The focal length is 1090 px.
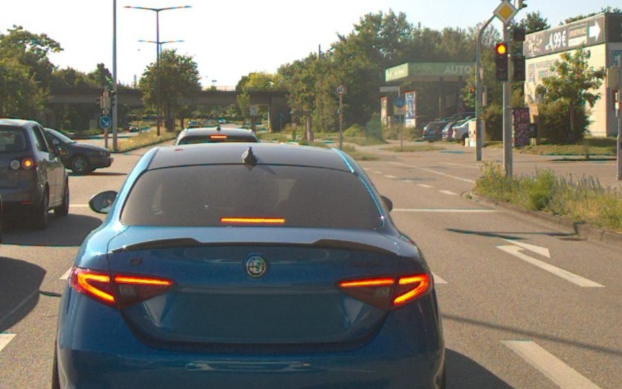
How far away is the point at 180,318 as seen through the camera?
4617mm

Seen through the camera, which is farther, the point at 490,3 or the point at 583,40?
the point at 583,40

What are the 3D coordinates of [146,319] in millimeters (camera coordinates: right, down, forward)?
(-691, 499, 4593)

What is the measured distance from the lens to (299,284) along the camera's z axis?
4.59 m

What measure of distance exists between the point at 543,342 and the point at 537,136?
49.5m

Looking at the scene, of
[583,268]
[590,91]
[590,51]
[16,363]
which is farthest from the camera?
[590,51]

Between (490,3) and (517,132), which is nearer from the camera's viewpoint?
(490,3)

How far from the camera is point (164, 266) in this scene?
4582 mm

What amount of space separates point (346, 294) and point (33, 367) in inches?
120

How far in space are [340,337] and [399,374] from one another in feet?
0.92

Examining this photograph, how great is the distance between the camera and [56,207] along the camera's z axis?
56.2ft

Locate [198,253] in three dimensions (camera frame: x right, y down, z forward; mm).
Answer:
(-472, 233, 4589)

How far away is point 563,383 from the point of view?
692cm

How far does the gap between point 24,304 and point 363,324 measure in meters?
5.36

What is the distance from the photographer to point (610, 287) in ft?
36.9

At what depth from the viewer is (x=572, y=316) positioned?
9380 mm

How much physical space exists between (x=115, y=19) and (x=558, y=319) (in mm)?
53737

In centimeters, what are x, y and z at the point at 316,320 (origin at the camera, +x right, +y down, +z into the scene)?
(2, 50, 462)

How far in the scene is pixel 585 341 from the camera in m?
8.26

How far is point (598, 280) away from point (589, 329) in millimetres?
2934

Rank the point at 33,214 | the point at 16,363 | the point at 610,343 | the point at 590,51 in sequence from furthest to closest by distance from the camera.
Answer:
1. the point at 590,51
2. the point at 33,214
3. the point at 610,343
4. the point at 16,363

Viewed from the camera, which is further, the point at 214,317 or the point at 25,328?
the point at 25,328

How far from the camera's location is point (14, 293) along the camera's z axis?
390 inches
